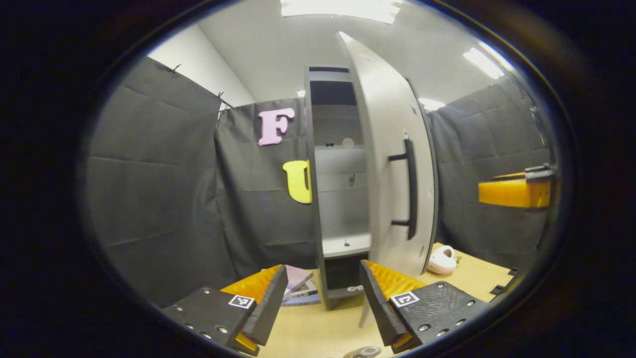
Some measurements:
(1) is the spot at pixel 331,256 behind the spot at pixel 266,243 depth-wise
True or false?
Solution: false
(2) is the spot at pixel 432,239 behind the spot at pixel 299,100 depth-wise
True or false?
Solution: false
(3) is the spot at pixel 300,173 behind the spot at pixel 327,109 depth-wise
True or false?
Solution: true
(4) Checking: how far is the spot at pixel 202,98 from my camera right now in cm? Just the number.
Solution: 75.1
